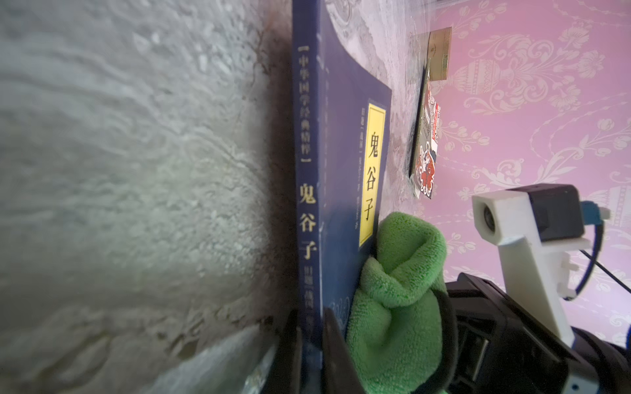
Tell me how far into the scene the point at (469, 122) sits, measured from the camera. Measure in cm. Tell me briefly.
The z-distance from the camera to the point at (469, 122) is 58.2 cm.

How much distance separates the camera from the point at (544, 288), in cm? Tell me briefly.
The distance between the lens and the point at (544, 288) is 13.3 cm.

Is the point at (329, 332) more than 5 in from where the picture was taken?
No.

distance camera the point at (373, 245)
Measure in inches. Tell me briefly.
The depth of the point at (373, 245) is 7.0 in.

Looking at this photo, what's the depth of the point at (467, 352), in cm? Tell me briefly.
Along the camera's viewing axis, the point at (467, 352) is 14.5 cm out.

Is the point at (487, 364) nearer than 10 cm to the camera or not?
No.

